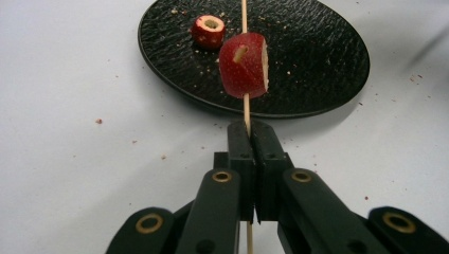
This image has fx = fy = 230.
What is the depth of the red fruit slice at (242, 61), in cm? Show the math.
Physical span ≈ 2.4 cm
Edges: (240, 34), (245, 94)
Span in the image = √((245 − 240)² + (94 − 34)²) = 60 px
Distance from the camera = focal length × physical span ÷ span in the image = 230 × 2.4 ÷ 60 = 9.2 cm
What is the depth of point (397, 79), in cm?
22.4
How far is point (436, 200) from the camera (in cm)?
15.1
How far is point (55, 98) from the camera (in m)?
0.173
